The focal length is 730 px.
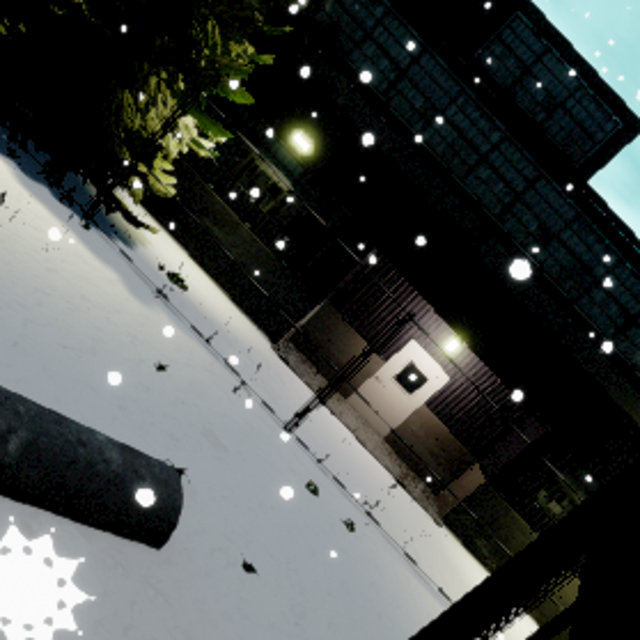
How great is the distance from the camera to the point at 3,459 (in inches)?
215

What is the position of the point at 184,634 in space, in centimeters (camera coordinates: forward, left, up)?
(601, 117, -273)

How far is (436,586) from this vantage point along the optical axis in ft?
43.0

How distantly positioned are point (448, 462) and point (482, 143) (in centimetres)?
824

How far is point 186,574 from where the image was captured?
6793 mm

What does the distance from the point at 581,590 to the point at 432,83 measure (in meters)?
16.5

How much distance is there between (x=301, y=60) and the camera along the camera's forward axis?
18.0 m

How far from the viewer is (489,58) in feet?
62.0

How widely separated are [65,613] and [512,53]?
21.5 m

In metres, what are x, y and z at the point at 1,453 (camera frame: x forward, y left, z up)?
(5.45, 2.45, -1.04)

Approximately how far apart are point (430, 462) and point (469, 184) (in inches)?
291

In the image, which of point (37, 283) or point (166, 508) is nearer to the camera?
point (166, 508)

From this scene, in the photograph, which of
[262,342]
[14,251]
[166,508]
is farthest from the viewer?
[262,342]

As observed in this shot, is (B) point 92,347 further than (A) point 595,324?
No

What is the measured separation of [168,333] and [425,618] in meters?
8.02

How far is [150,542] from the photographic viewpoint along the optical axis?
6.63m

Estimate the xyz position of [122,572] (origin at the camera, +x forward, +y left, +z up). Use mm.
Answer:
(6000, 1693, -2177)

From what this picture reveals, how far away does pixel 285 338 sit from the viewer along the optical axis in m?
19.3

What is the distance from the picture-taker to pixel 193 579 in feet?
22.4

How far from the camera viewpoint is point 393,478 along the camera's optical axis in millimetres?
17711

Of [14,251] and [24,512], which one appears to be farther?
[14,251]

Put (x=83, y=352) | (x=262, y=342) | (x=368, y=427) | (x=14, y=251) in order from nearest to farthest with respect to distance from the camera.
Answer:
(x=83, y=352) → (x=14, y=251) → (x=262, y=342) → (x=368, y=427)

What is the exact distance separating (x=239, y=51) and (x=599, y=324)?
10065mm
